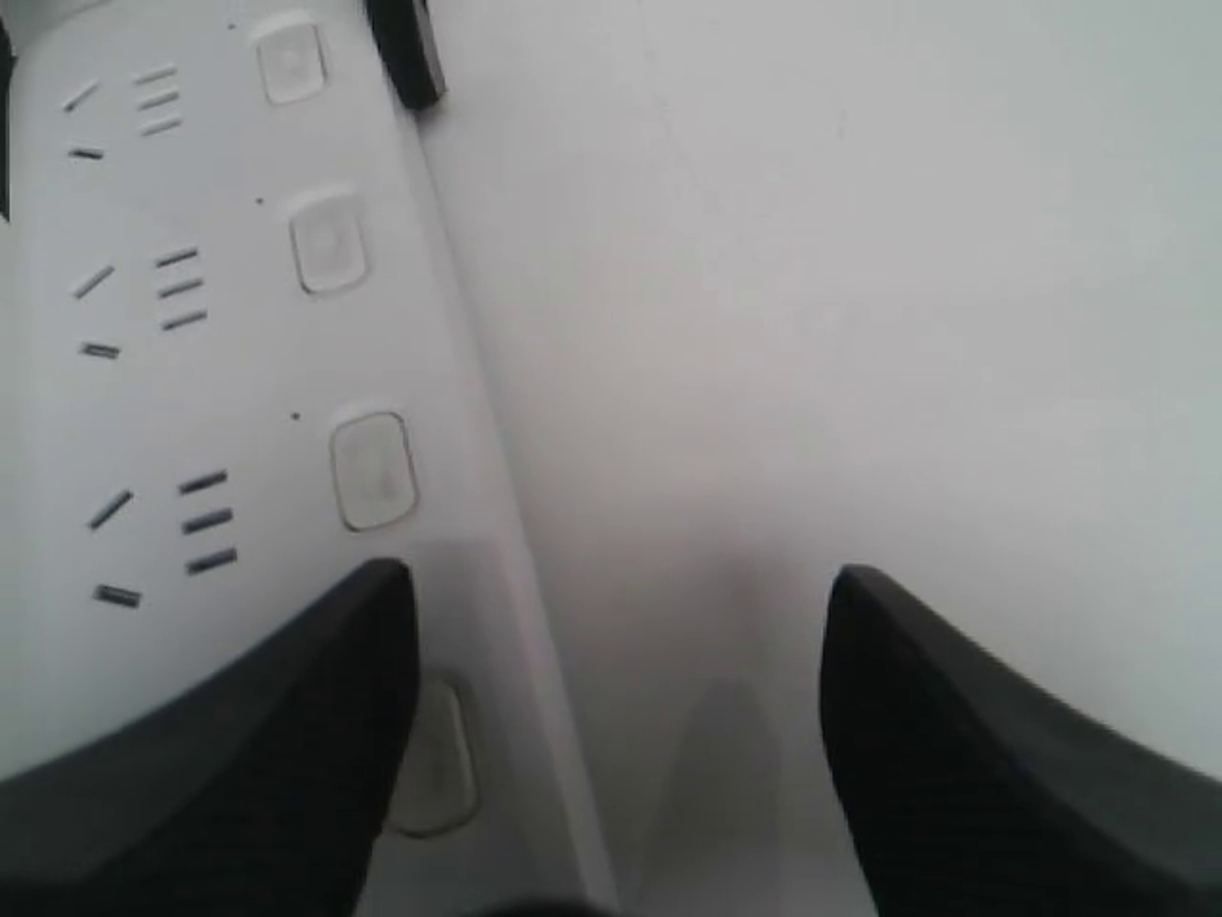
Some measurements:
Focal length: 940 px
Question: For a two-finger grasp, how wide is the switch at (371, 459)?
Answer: 11mm.

